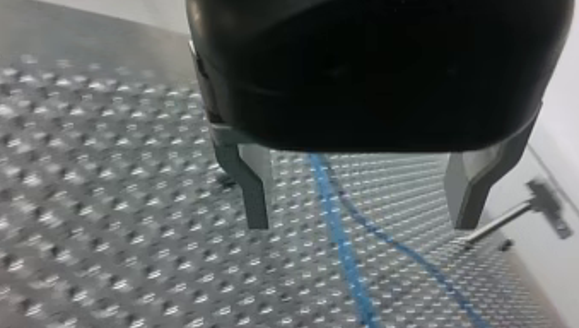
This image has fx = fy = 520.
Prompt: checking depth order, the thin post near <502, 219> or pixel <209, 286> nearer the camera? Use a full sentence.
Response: Looking at the thin post near <502, 219> and pixel <209, 286>, what sits nearer the lens is pixel <209, 286>.

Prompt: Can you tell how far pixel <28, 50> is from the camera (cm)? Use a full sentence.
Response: Judging by eye, pixel <28, 50> is 29.3 centimetres from the camera.

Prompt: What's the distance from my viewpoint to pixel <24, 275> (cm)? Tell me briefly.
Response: The photo places pixel <24, 275> at a depth of 21.7 centimetres.

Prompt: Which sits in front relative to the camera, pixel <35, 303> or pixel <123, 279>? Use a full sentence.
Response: Pixel <35, 303> and pixel <123, 279> differ in depth, and the closer of them is pixel <35, 303>.

